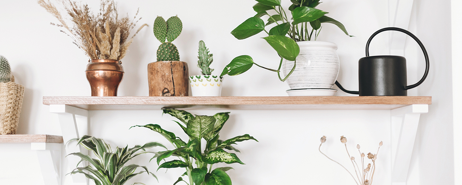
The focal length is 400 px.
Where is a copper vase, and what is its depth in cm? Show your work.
Location: (104, 77)
Opposite edges: (103, 96), (105, 59)
Span in pixels = √((105 - 103)² + (96 - 59)²) = 37 px
Physical span ≈ 10.4 cm
Distance from the camera = focal length × physical span / span in pixels = 400 × 10.4 / 37 = 112.4 cm
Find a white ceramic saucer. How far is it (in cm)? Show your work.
Location: (312, 92)
Opposite edges: (286, 91), (336, 92)
Span in pixels = √((336 - 286)² + (92 - 91)²) = 50 px
Physical span ≈ 14.1 cm
Distance from the camera = focal length × physical span / span in pixels = 400 × 14.1 / 50 = 112.8 cm
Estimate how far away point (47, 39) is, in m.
1.31
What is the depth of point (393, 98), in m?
1.08
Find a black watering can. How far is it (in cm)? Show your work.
Location: (385, 71)
Opposite edges: (345, 92), (426, 50)
Span in pixels = √((426 - 345)² + (92 - 50)²) = 91 px
Physical span ≈ 25.1 cm
Distance from the camera = focal length × physical span / span in pixels = 400 × 25.1 / 91 = 110.3 cm
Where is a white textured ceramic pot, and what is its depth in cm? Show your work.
Location: (313, 66)
Opposite edges: (288, 83), (336, 50)
Span in pixels = √((336 - 288)² + (83 - 50)²) = 58 px
Physical span ≈ 16.4 cm
Distance from the camera = focal length × physical span / span in pixels = 400 × 16.4 / 58 = 113.1 cm
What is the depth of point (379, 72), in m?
1.12
